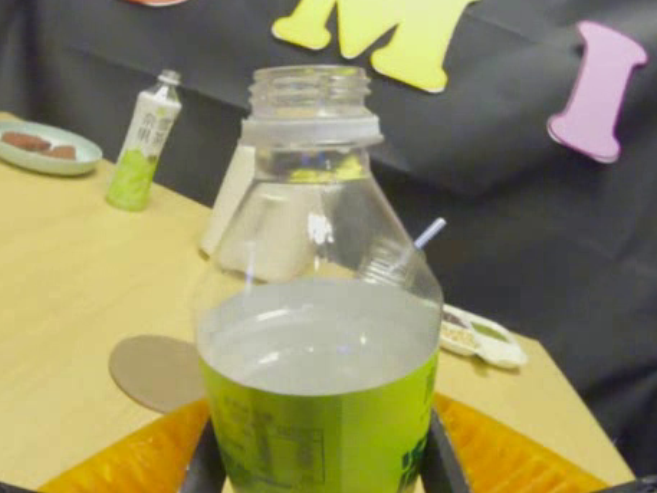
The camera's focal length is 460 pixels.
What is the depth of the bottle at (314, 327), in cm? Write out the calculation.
Real size ≈ 5.7 cm
Opposite edges: (194, 327), (439, 327)
Size in pixels = 439 − 194 = 245 px
Distance = focal length × real size ÷ size in pixels = 460 × 5.7 ÷ 245 = 10.7 cm
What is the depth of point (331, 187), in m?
0.103
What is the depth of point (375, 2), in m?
0.784
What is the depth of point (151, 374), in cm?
30.5
